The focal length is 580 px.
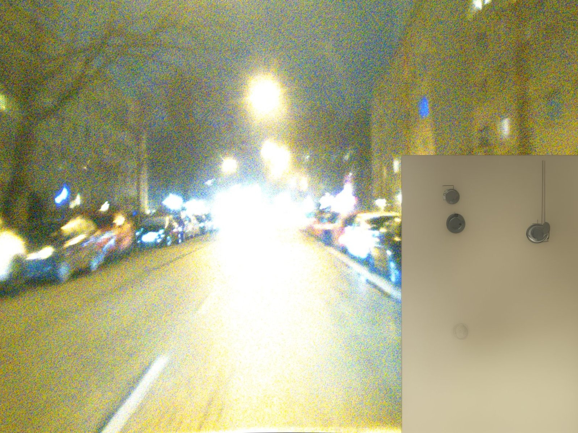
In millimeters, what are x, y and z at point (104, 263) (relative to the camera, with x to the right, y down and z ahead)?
(-5132, 1237, 16202)

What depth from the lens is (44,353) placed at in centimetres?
641

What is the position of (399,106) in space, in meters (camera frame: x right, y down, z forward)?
(10.00, -9.47, 52.83)

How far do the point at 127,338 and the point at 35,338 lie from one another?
111 cm

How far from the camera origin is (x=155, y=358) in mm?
6280

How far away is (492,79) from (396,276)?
25.4 metres

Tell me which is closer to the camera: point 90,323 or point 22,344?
point 22,344

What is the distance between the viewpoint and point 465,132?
3817 cm

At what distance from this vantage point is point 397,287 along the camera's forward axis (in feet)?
37.8

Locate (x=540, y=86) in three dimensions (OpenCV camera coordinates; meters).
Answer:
(11.59, -5.71, 26.85)

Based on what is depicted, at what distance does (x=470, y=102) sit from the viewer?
38.2 m

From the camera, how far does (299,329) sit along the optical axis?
7.67 metres

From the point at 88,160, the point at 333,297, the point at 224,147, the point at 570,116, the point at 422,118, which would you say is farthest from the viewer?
the point at 224,147

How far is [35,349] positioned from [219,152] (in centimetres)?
5854

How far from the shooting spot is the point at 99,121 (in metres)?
62.1

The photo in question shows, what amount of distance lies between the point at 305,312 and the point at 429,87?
33193mm

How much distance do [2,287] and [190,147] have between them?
141 feet

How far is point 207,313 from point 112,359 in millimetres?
2608

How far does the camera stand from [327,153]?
38998 millimetres

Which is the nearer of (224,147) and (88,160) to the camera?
(88,160)

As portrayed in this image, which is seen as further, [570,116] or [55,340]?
[570,116]

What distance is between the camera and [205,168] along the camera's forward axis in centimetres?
5407

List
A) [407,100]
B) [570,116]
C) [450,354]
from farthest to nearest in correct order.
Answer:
1. [407,100]
2. [570,116]
3. [450,354]
